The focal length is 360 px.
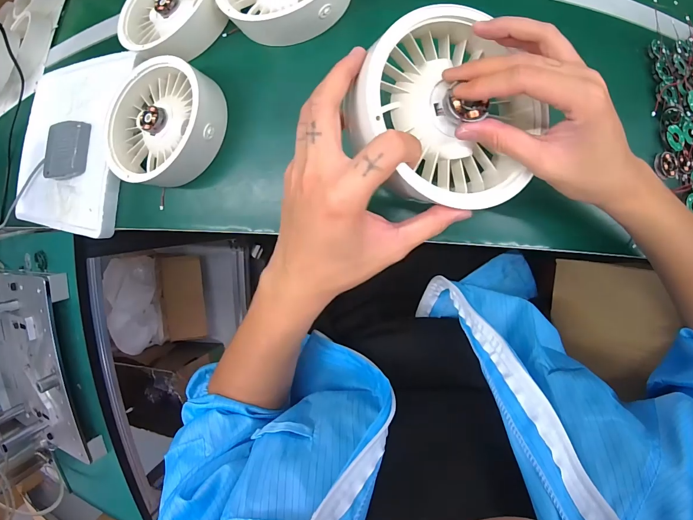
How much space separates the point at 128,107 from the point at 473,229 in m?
0.42

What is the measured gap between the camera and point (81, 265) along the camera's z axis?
0.44 meters

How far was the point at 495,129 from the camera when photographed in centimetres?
20.6

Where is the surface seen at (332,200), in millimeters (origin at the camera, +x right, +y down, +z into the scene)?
(-8, -33, 200)

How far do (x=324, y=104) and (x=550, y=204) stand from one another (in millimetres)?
247

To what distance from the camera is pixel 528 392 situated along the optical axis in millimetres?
203

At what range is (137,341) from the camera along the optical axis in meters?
0.84

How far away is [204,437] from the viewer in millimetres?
298

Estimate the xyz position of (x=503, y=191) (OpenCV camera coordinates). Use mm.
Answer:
(108, -47, 231)

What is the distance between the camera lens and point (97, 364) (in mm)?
465

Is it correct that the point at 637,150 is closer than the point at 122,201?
Yes

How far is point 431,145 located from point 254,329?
0.20 metres

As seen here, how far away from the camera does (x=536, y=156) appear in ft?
0.65

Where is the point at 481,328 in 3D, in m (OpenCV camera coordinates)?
(0.104, 0.053, 0.264)

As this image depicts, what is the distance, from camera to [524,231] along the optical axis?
1.090 ft

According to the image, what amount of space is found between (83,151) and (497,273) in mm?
586

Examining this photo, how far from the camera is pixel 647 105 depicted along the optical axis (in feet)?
0.93

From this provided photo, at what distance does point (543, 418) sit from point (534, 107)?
220 millimetres

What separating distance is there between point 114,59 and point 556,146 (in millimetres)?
527
